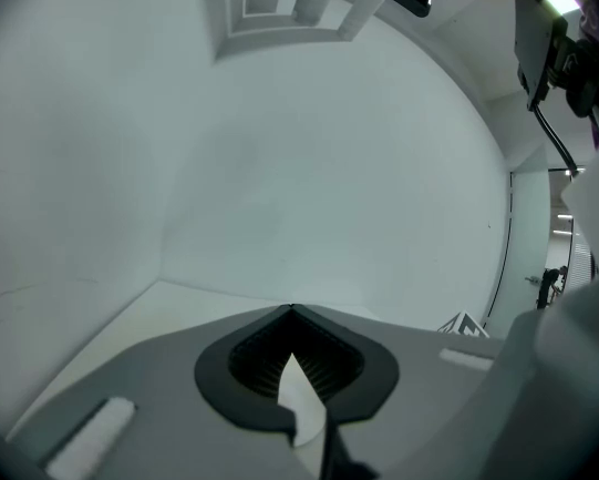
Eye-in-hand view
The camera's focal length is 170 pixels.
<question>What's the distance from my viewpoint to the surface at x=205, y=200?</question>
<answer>46.3 centimetres</answer>
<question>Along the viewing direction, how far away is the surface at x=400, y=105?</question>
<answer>59.6 centimetres</answer>
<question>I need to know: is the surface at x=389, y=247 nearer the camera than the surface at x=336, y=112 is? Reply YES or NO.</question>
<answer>NO</answer>
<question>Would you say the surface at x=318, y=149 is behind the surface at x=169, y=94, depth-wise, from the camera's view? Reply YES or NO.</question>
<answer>YES</answer>
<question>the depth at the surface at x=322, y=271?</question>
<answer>60.5 centimetres</answer>
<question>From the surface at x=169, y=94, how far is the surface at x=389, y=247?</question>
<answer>91.7 centimetres</answer>
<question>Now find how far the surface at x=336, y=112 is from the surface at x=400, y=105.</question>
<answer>39.9 centimetres</answer>
